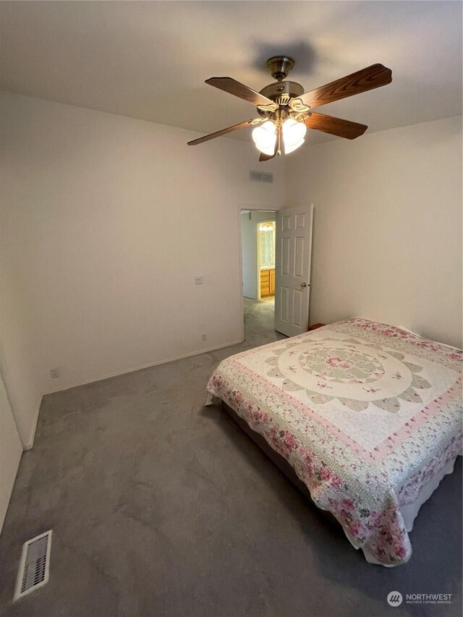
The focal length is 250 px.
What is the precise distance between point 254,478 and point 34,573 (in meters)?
1.25

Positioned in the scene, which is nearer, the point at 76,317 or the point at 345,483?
the point at 345,483

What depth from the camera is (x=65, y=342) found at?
2738 millimetres

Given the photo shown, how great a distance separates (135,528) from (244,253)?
20.6 ft

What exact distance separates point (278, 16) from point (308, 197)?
98.0 inches

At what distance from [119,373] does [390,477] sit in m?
2.86

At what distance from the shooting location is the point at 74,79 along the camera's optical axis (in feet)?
6.31

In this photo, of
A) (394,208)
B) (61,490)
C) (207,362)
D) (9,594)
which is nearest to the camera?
(9,594)

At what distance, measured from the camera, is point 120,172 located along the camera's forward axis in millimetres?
2711

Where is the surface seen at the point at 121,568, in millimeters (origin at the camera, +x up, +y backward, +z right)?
(-1318, -1290, -560)

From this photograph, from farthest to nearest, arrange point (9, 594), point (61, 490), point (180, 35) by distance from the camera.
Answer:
1. point (61, 490)
2. point (180, 35)
3. point (9, 594)

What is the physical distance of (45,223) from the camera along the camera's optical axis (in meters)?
2.44

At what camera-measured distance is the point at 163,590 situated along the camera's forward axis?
121 cm

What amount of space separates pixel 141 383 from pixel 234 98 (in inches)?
116

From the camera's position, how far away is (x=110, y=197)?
270 cm

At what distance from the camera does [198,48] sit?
1523 millimetres

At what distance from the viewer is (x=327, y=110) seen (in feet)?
7.45

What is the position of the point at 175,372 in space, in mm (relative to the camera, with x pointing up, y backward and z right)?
(-793, -3133, -691)

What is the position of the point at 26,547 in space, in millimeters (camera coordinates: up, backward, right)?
(-1298, -1382, -1115)

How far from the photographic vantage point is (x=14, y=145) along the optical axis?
223cm

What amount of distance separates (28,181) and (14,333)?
1386 mm

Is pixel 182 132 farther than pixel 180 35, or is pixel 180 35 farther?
pixel 182 132
